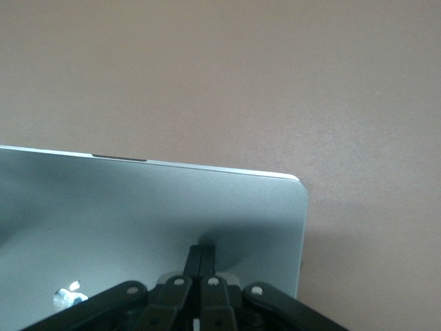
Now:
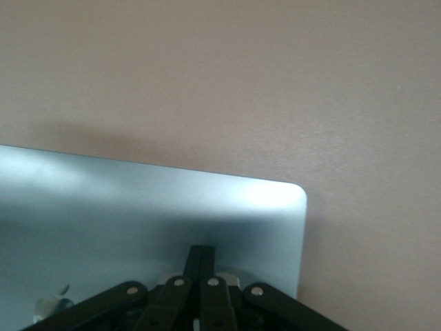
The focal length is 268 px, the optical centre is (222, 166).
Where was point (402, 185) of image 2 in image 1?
[383, 174]
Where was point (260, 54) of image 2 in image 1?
[260, 69]
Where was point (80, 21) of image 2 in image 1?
[111, 46]
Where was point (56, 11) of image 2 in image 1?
[91, 39]
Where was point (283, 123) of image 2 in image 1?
[281, 125]
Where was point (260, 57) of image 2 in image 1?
[261, 71]
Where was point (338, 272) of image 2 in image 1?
[330, 248]
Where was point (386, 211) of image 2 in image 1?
[369, 196]
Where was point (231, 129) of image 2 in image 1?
[238, 132]
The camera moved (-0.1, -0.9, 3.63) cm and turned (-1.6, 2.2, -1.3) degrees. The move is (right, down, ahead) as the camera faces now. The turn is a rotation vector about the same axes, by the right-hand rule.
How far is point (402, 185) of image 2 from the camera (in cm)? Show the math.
Same point in image 1: (383, 174)
Lens distortion: small
Without the rotation = (383, 174) rotated by (1.6, -2.2, 1.3) degrees = (369, 170)
Parallax in x = 369 − 402 = -33 px
Pixels from centre = 369 − 222 = 147 px
Depth = (focal length × move right − pixels from centre × move ahead) ÷ parallax = (268 × (-0.1) − 147 × 3.63) ÷ (-33) = (-26.8 − 533.61) ÷ (-33) = -560.41 ÷ (-33) = 17.0 cm
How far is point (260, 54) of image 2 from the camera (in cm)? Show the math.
Same point in image 1: (260, 69)
Lens distortion: small
Without the rotation = (260, 69) rotated by (1.6, -2.2, 1.3) degrees = (252, 62)
Parallax in x = 252 − 260 = -8 px, too small to triangulate
Estimated depth ≈ 18.7 cm
